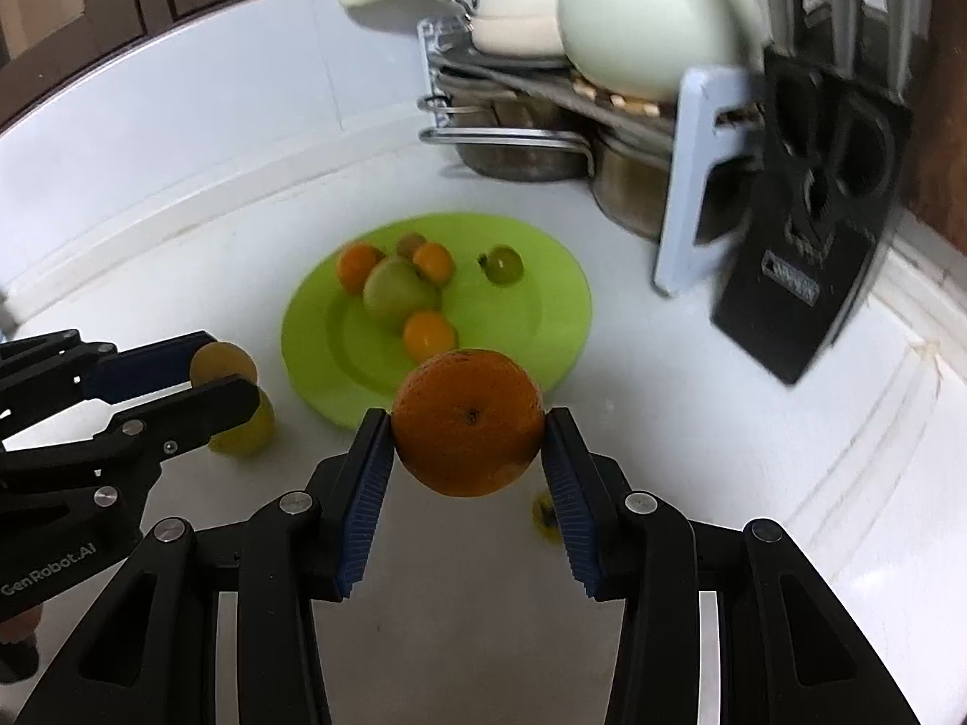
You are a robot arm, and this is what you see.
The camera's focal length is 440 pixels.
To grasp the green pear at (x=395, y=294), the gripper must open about 43 millimetres.
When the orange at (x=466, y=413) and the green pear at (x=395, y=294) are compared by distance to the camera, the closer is the orange.
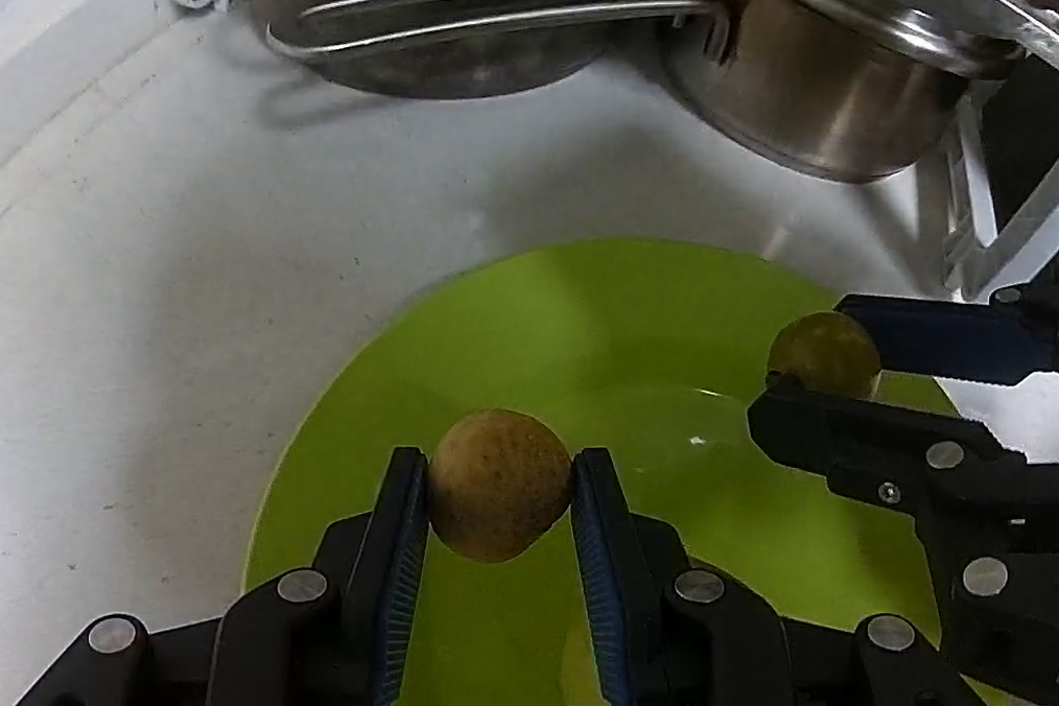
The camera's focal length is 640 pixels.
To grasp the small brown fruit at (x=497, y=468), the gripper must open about 28 millimetres.
